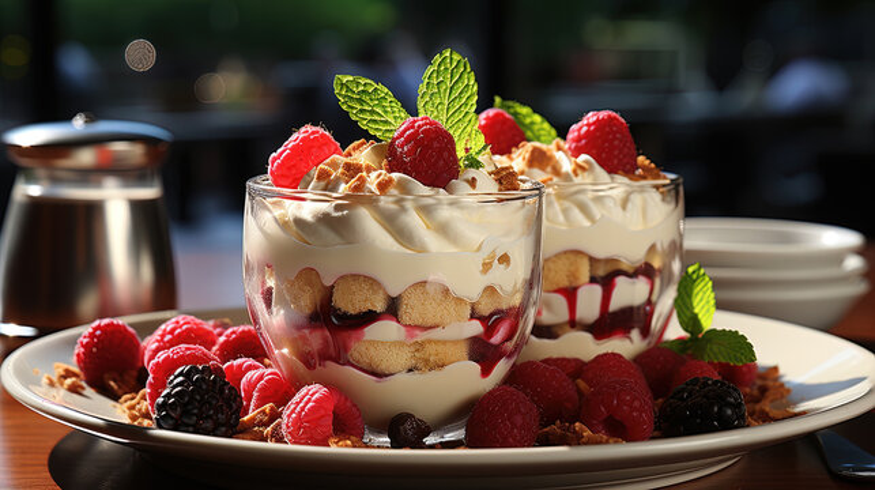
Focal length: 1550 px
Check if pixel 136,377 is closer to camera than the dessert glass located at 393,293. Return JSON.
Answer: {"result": false}
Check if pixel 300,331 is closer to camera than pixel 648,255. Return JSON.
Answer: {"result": true}
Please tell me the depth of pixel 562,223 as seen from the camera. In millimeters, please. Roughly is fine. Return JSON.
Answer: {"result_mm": 502}
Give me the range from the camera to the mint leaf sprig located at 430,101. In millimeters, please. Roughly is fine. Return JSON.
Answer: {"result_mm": 477}
